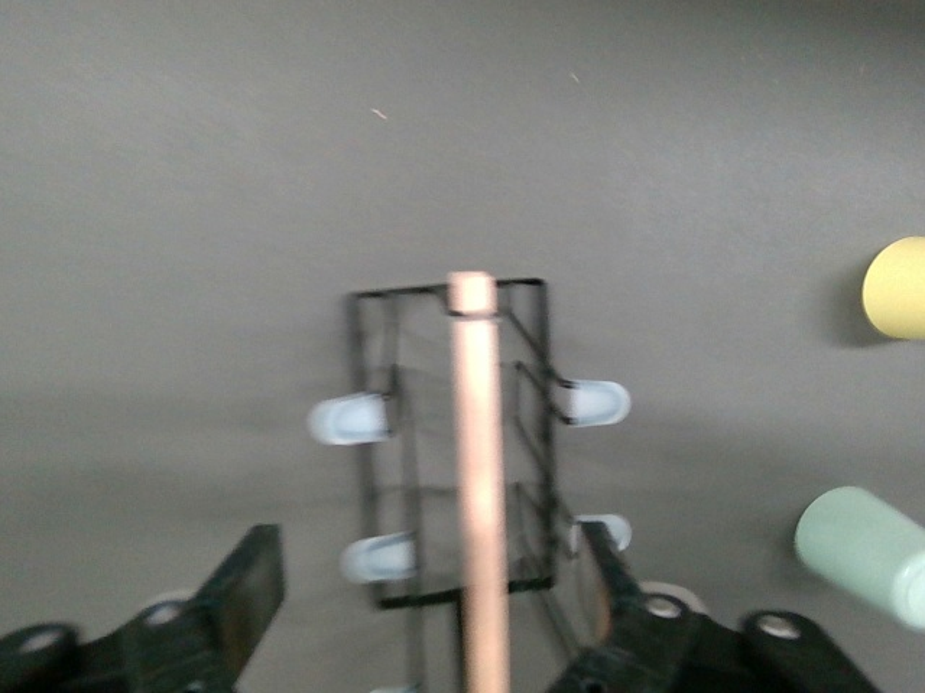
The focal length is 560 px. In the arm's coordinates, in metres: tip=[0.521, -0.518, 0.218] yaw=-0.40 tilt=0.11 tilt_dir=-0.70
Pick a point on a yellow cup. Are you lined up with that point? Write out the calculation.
Yellow cup: at (893, 282)
Spot straight below the gripper: (418, 402)
Offset right in the picture: about 0.339 m
Offset up in the picture: about 0.077 m
Picture right, in the arm's axes = (cos(yaw), sin(yaw)) = (cos(-0.40), sin(-0.40)) = (0.921, -0.389)
Picture up, in the arm's axes = (-sin(yaw), cos(yaw)) = (0.389, 0.921)
Move = offset right * picture right + offset up * picture up = 0.339 * (0.921, -0.389) + 0.077 * (0.389, 0.921) = (0.342, -0.061) m
New position = tip + move = (0.521, -0.518) + (0.342, -0.061) = (0.863, -0.579) m
Distance to move = sqrt(0.342^2 + (-0.061)^2) = 0.347 m
Lined up (within 0.02 m)? 0.347 >= 0.02, so no
